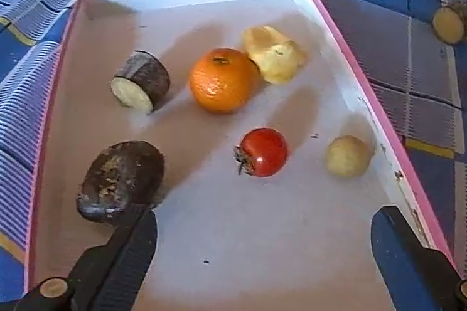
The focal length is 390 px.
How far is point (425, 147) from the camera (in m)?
0.237
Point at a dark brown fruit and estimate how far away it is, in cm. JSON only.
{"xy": [119, 180], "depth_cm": 17.0}
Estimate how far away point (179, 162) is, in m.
0.215
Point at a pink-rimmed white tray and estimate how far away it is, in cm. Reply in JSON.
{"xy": [346, 72], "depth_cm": 24.3}
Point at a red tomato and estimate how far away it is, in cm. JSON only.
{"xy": [262, 152], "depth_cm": 19.7}
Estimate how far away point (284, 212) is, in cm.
19.8
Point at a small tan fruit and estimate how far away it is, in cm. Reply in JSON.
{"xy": [348, 155], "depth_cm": 20.0}
